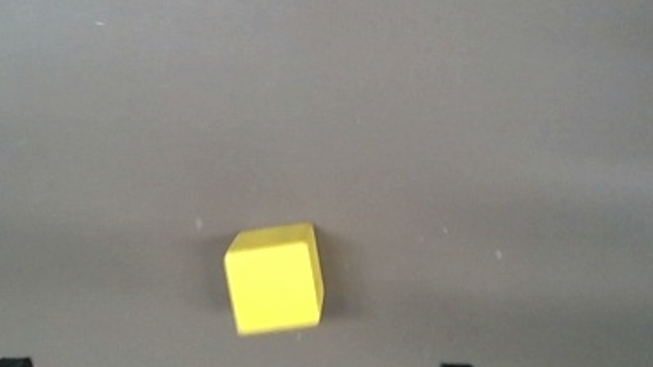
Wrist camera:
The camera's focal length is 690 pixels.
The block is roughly 6 centimeters across.
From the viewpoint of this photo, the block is 40 centimeters away.
